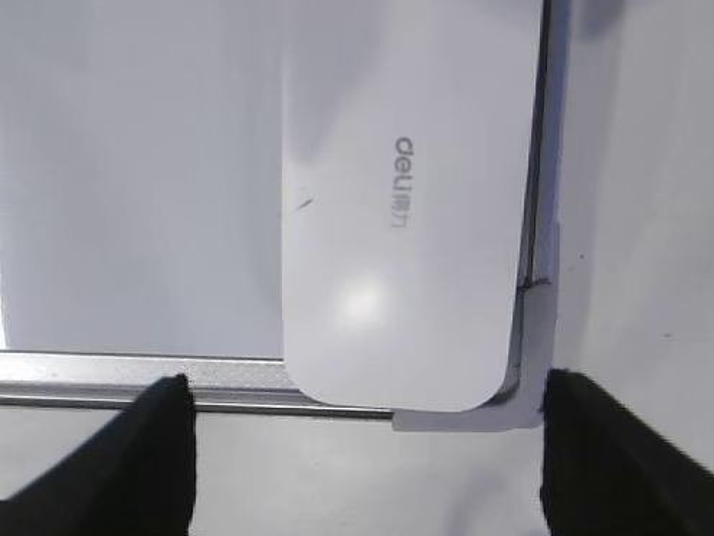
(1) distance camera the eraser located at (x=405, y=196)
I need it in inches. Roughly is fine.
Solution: I'd estimate 7in.
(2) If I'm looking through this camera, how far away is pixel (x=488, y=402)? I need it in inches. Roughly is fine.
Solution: It's about 9in away.
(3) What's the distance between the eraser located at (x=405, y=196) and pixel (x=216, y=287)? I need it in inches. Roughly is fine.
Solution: About 3in, straight-line.
